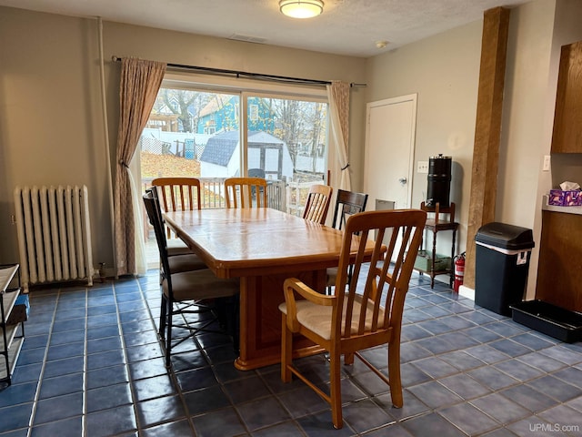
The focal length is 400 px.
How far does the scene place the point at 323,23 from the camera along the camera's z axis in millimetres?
3781

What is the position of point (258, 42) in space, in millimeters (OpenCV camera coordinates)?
(-360, -1961, 4426)

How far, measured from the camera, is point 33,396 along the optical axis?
205 cm

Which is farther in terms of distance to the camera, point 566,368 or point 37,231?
point 37,231

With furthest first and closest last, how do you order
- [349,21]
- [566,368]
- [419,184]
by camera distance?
[419,184]
[349,21]
[566,368]

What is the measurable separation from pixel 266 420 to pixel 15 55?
146 inches

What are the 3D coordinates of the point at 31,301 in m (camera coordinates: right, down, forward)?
(-2.20, 0.71, 3.37)

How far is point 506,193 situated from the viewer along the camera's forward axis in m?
3.44

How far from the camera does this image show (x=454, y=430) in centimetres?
183

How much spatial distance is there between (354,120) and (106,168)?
3.05 m

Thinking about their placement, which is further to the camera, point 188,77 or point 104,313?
point 188,77

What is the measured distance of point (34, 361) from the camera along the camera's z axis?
2391 mm

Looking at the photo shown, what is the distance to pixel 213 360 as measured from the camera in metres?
2.43

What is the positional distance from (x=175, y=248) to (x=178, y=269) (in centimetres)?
46

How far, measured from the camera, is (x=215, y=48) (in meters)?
4.27

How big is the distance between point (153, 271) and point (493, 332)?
3.28m

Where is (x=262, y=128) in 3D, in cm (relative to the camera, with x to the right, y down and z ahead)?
(-34, -107, 476)

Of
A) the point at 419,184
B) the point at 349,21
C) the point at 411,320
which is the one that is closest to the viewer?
the point at 411,320

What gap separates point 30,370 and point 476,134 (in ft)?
12.3

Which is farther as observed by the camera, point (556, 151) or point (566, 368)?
point (556, 151)

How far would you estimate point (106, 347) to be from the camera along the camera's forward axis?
2.58 metres

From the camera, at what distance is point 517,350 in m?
2.63

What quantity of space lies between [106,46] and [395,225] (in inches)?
138
